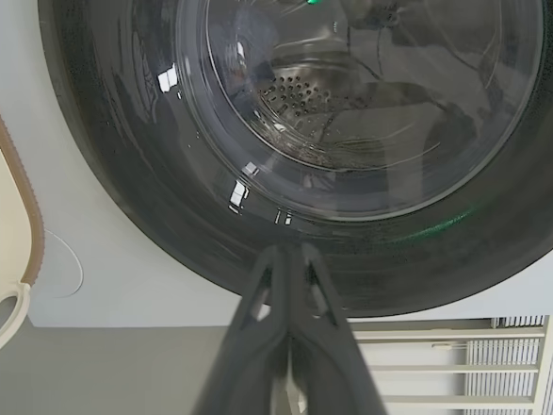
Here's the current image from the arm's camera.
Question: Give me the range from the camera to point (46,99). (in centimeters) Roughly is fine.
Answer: 40 centimeters.

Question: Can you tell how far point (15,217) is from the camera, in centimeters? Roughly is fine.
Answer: 44 centimeters.

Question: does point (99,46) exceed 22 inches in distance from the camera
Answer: Nope.

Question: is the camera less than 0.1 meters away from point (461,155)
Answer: Nope.

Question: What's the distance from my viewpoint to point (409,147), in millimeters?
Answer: 381 millimeters.

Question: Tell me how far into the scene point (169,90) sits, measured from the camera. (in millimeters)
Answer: 359 millimeters.

